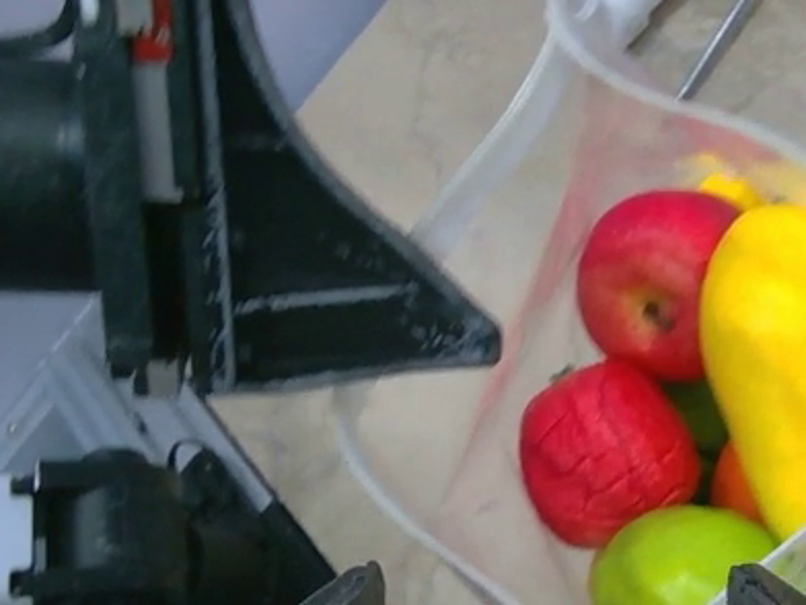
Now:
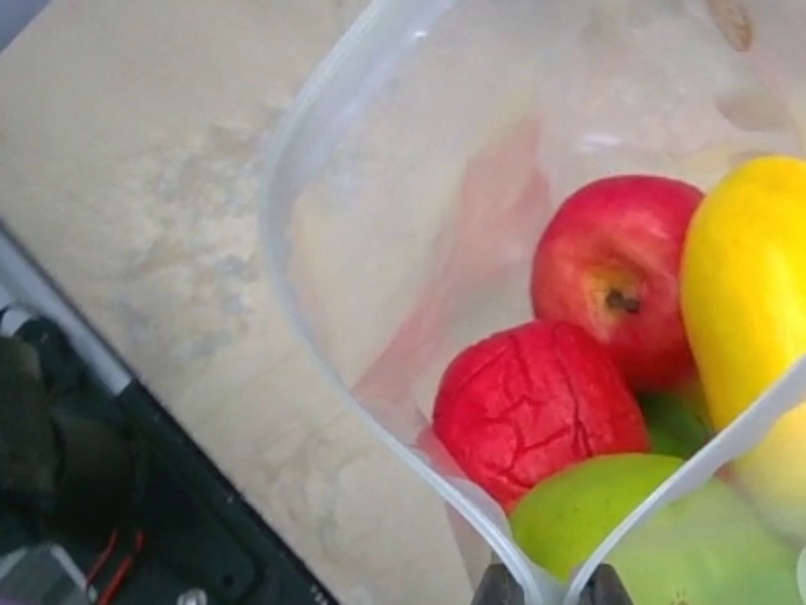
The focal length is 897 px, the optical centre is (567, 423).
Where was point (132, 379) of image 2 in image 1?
[273, 499]
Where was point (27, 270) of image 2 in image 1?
[203, 413]
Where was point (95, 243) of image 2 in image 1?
hidden
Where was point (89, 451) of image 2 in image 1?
[226, 559]
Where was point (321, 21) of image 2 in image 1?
[427, 188]
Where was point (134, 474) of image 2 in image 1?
[267, 579]
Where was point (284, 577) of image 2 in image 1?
out of view
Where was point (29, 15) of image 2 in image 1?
hidden
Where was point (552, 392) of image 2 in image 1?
moved
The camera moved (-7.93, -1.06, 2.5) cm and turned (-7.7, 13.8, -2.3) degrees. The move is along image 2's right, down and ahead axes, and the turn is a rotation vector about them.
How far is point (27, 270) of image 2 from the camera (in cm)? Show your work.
Same point in image 1: (203, 413)
Lens distortion: small
With the camera's turn undone = (203, 413) rotated by (7.7, -13.8, 2.3) degrees = (-86, 259)
Shift in x = -86 − 27 = -113 px
Pixels from centre = -86 − 567 = -653 px
Depth = (focal length × move right − pixels from centre × move ahead) ÷ shift = (897 × (-7.93) − (-653) × 2.5) ÷ (-113) = (-7113.21 − (-1632.5)) ÷ (-113) = -5480.71 ÷ (-113) = 48.5 cm
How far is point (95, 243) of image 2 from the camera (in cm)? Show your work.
Same point in image 1: hidden, so can't triangulate
Estimated depth ≈ 49.1 cm
